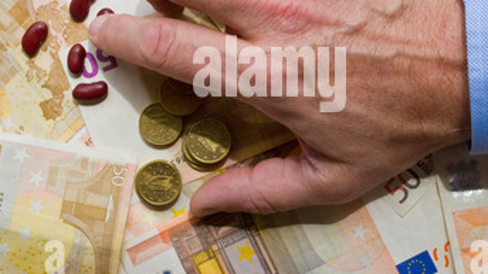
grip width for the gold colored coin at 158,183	2.0cm.
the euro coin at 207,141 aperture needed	2.0cm.
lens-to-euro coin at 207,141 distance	38.4cm.
